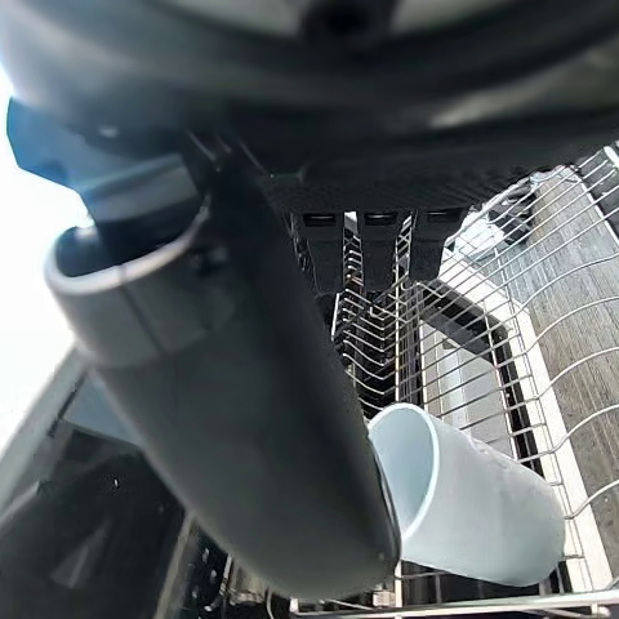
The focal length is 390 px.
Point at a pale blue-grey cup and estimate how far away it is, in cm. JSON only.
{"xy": [472, 495], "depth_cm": 20.3}
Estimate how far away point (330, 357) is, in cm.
6.8
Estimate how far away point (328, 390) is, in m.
0.066
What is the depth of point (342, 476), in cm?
6.9
